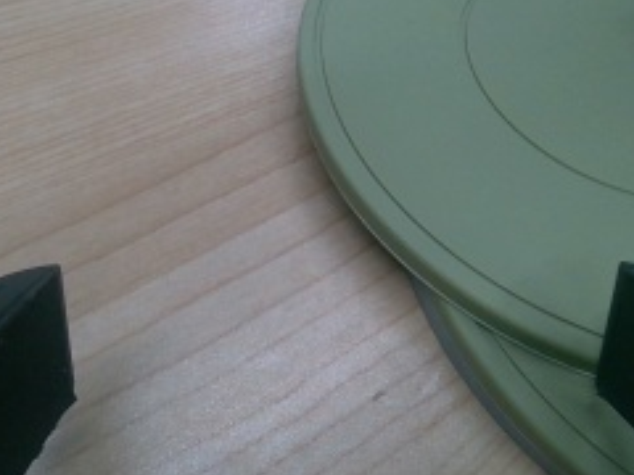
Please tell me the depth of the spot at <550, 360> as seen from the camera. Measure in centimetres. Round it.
Approximately 11 centimetres

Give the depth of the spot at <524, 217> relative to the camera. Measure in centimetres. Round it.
Approximately 12 centimetres

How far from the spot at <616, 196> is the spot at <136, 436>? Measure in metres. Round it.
Approximately 0.11 metres

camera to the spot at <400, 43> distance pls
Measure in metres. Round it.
Approximately 0.14 metres

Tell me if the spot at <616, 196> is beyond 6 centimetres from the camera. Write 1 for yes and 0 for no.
1

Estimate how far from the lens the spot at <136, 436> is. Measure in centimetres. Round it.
Approximately 10 centimetres

